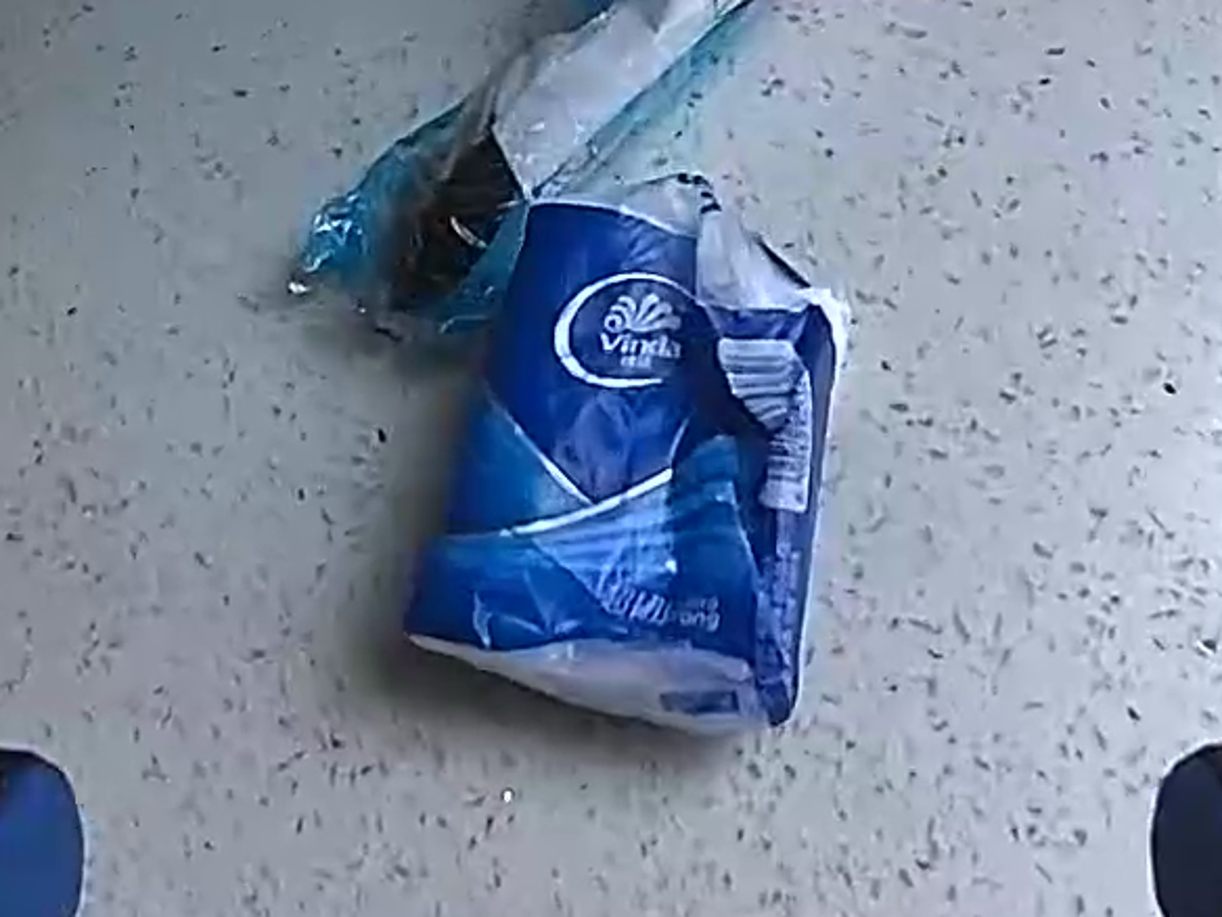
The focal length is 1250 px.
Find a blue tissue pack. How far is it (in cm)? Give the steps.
Position in the image: (616, 553)
Endpoints: (585, 704), (734, 217)
Size in the image = √((734 - 585)² + (704 - 217)²) = 509 px
Physical size ≈ 7.5 cm
Depth = focal length × physical size / size in the image = 1250 × 7.5 / 509 = 18.4 cm
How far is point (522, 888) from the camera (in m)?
0.175
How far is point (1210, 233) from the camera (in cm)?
20.2
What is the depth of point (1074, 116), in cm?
21.3
